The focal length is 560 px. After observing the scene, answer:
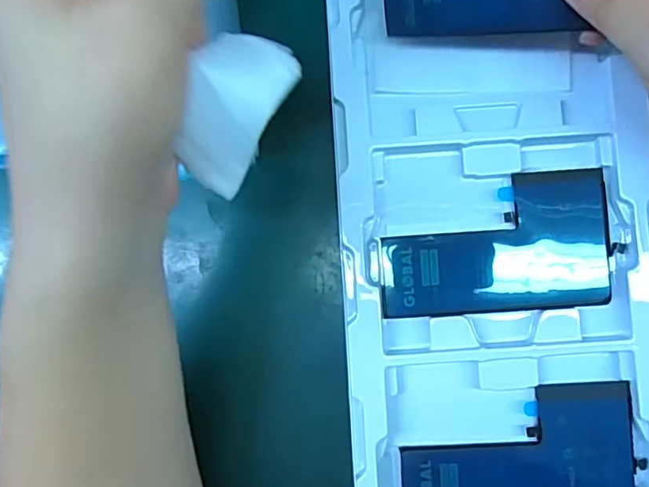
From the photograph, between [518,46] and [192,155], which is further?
[518,46]

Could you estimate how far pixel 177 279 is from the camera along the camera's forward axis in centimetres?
30.8

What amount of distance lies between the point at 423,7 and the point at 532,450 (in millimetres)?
212

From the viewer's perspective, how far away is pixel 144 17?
0.549 feet

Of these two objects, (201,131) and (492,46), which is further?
(492,46)

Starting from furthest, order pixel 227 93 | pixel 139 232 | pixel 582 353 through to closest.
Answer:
pixel 582 353 → pixel 227 93 → pixel 139 232

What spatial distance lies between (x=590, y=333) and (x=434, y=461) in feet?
0.32

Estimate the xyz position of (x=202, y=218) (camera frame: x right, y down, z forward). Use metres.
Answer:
(-0.062, -0.013, 0.307)

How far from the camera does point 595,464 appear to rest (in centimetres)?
24.5

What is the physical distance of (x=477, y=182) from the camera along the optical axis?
266 millimetres

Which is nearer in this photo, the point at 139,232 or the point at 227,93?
the point at 139,232

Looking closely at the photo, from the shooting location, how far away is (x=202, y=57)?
0.704 ft

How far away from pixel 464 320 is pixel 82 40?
0.19 metres

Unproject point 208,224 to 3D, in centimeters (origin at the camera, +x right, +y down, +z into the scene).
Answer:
(-5.9, -1.0, 30.7)

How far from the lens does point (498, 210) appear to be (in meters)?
0.26

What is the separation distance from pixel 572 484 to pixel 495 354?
0.07m

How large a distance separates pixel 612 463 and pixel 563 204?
12.4cm

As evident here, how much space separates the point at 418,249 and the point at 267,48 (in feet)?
0.36

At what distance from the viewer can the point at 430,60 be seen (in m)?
0.27

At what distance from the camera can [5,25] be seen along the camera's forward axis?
0.560ft

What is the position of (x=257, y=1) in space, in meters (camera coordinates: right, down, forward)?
(-0.034, -0.128, 0.306)

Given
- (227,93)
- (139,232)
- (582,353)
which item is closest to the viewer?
(139,232)

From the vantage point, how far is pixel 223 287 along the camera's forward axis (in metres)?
0.31
